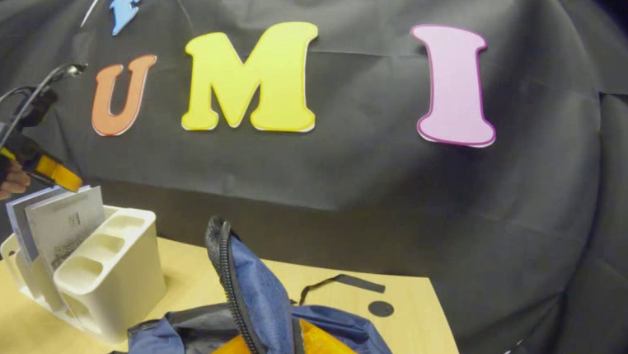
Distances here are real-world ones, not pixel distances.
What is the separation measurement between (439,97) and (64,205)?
2.309ft

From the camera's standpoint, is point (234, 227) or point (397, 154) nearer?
point (397, 154)

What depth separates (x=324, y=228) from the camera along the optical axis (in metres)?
0.583

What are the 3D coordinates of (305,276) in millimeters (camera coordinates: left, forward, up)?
(16, 583, -254)

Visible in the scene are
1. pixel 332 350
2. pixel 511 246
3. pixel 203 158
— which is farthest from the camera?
pixel 203 158

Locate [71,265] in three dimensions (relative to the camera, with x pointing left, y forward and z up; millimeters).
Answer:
(376, 270, -134)

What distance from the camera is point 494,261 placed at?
1.639ft

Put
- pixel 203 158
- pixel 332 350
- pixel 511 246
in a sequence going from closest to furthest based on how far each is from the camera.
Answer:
pixel 332 350 → pixel 511 246 → pixel 203 158

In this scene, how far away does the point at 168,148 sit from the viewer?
645 millimetres

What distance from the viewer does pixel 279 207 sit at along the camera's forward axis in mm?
592

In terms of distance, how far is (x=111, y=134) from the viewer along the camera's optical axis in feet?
2.270

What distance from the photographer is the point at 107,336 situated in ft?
0.810

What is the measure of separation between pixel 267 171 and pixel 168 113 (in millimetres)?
342

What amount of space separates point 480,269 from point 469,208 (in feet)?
0.569

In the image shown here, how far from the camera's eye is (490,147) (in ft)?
1.526

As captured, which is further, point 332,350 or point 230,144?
point 230,144

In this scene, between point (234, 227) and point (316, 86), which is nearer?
point (316, 86)

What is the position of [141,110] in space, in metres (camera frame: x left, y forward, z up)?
(0.483, 0.654, 0.244)

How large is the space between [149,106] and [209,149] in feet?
0.862

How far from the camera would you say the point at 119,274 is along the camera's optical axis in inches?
11.66

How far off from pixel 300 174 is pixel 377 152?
0.169 m

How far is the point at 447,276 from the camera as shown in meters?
0.551

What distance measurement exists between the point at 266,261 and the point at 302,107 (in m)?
0.418
